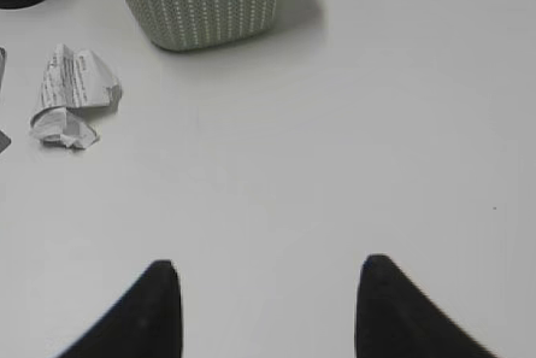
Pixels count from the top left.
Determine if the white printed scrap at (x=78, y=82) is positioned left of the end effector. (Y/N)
Y
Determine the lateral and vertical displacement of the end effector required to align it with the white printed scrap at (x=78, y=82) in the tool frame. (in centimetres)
14.1 cm to the left / 4.6 cm down
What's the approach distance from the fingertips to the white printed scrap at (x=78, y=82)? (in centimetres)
34.6 cm
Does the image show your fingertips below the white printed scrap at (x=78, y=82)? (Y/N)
Y
